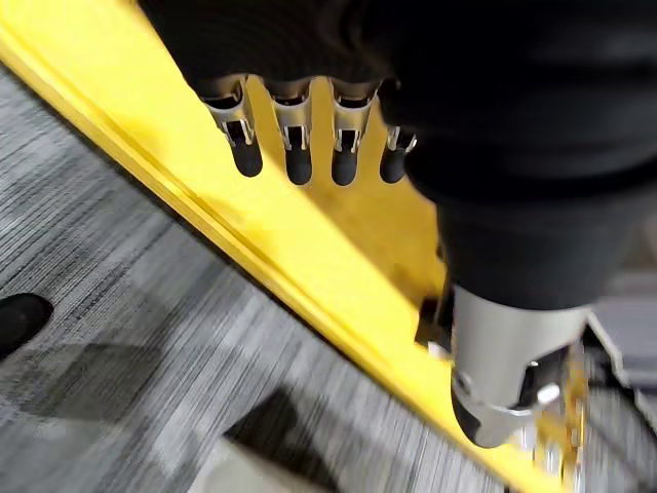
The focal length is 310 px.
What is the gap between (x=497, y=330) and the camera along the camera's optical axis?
3.68 inches

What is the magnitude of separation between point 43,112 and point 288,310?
0.494 meters

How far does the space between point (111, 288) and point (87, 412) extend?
17.4 centimetres

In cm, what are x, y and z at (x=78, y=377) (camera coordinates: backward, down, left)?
(-42.8, 17.3, 35.8)

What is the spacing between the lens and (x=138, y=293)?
1.585 feet

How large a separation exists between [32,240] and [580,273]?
0.599 meters

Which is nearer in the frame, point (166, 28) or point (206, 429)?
point (166, 28)

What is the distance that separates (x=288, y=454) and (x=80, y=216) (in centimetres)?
53.1

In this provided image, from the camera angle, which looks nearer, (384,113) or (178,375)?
(384,113)

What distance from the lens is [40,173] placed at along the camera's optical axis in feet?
1.464

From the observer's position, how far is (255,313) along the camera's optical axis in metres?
0.577

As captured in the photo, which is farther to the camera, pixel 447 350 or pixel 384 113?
pixel 447 350

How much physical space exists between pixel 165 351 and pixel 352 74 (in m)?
0.534

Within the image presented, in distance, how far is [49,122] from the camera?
456 mm

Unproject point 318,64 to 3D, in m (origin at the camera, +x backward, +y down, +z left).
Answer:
(-0.073, -0.045, 0.004)

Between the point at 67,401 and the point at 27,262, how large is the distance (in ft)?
0.646

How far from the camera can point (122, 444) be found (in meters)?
0.440

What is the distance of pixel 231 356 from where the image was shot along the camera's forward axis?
0.543 meters

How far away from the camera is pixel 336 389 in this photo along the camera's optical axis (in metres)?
0.652

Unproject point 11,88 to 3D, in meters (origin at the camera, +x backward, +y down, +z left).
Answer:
(-0.435, -0.236, 0.466)

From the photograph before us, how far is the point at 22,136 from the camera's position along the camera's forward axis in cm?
43.7
